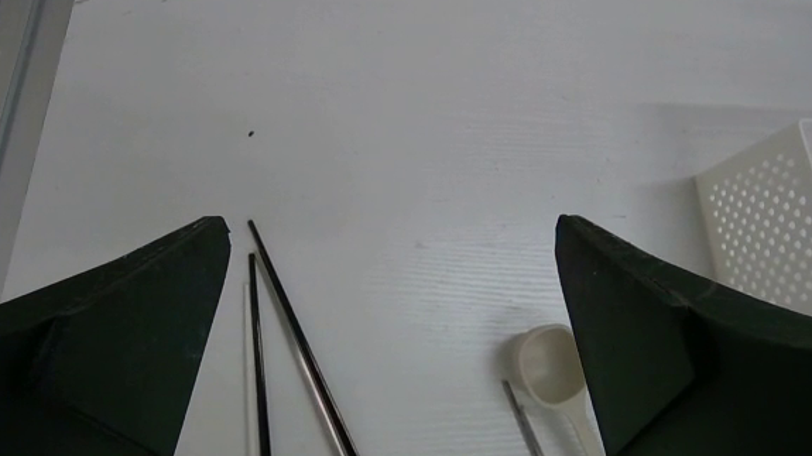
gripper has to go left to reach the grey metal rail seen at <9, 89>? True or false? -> true
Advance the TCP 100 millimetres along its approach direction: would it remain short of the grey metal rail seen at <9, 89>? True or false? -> true
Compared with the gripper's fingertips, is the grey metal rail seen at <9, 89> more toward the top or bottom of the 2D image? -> top
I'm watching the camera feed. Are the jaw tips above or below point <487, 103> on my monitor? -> below
